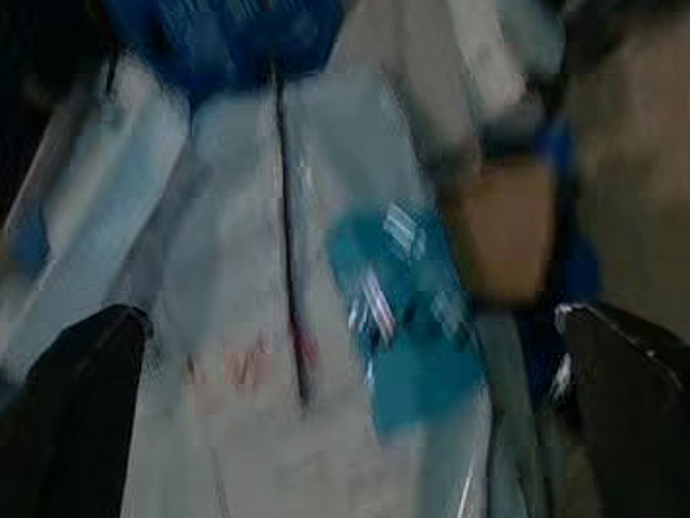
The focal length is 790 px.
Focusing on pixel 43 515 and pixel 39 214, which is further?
pixel 39 214

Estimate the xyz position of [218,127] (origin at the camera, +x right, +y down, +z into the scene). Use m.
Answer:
(-0.042, -0.043, 0.256)

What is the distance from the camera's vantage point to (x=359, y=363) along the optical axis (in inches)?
7.50

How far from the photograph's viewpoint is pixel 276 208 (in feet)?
0.74

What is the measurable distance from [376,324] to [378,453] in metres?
0.03

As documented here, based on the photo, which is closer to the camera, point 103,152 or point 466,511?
point 466,511

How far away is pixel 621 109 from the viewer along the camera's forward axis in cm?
21.7

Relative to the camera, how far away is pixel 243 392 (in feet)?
0.69

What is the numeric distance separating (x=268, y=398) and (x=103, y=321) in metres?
0.11

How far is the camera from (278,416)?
0.20 metres

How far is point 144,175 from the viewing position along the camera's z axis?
258 millimetres

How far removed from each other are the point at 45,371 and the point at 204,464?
0.13m

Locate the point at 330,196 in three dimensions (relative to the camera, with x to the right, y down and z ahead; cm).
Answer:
(-0.4, -1.7, 21.8)

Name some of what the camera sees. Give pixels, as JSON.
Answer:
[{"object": "clear plastic wrapper", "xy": [268, 406]}]

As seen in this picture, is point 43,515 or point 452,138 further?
point 452,138

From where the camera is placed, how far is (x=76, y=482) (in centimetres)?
7.9

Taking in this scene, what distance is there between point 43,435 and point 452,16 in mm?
193

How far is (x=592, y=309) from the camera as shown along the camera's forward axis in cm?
10.8
